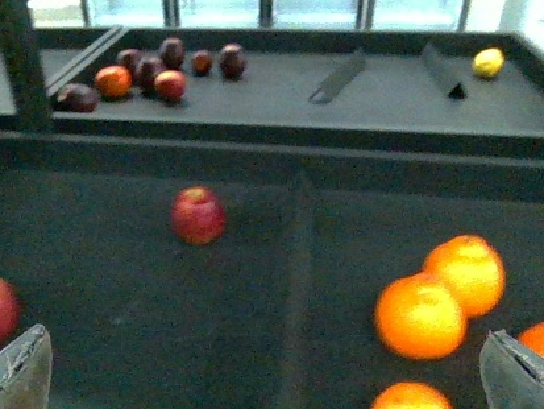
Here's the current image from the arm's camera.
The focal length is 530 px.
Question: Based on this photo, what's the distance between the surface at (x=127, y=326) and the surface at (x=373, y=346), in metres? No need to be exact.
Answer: 0.31 meters

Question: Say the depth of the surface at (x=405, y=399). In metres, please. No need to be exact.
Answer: 0.49 meters

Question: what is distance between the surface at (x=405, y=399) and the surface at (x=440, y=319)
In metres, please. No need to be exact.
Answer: 0.11 meters

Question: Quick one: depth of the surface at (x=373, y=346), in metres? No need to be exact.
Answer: 0.63 meters

